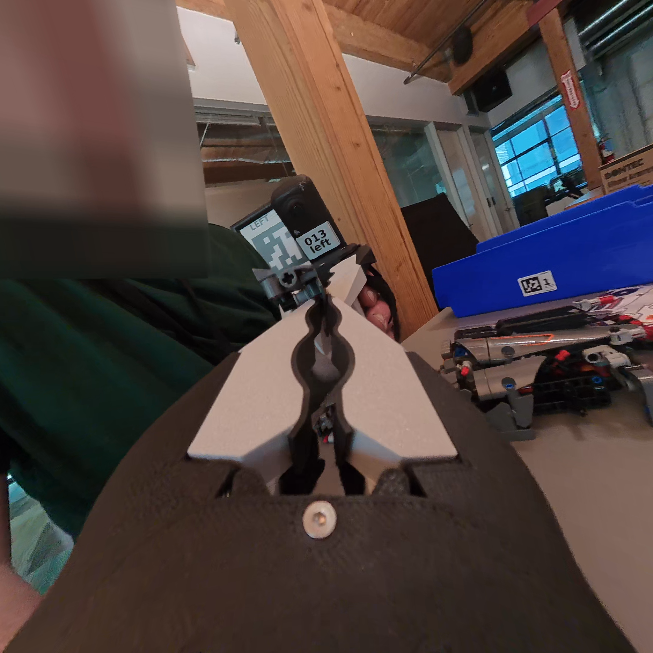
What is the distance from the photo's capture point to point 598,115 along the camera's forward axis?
4.62 m

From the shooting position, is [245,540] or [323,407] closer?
[245,540]

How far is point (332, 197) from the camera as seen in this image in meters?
0.76

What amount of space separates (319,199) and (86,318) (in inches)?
10.13

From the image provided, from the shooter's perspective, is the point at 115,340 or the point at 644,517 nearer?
the point at 644,517

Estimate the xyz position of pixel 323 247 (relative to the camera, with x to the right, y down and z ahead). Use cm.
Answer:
(-0.4, -8.6, 30.2)

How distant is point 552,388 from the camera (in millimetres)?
200

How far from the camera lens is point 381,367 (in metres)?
0.09

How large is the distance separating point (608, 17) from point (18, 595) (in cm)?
678.1

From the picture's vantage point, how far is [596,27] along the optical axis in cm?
380.8

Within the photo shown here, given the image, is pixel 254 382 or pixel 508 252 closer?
pixel 254 382

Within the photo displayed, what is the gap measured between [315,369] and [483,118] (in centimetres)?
661.5

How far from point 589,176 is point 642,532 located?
5226mm

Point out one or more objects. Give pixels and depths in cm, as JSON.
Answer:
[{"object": "half-built model", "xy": [554, 367], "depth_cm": 20.0}, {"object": "blue bin", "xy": [546, 258], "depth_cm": 38.9}]

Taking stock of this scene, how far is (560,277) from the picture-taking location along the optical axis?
389 millimetres

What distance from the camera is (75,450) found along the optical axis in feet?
0.85

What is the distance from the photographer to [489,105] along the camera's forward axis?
4.84 meters

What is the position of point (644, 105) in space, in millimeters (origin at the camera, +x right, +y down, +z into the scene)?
(4866, -3387, 4351)
